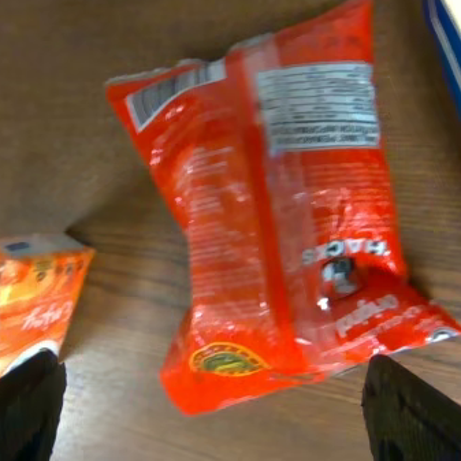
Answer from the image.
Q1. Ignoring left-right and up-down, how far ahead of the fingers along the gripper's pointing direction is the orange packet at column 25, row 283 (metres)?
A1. I'd say 0.092 metres.

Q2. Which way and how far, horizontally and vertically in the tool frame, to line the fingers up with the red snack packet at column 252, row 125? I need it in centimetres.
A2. To line the gripper up with the red snack packet at column 252, row 125 in its own frame, it should move 1.4 centimetres right and 3.6 centimetres up.

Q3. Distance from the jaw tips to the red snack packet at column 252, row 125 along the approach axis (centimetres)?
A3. 7.8 centimetres more.

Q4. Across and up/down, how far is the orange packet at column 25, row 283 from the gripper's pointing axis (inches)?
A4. The sideways and vertical offset from the gripper's axis to the orange packet at column 25, row 283 is 3.2 inches left and 1.5 inches down.

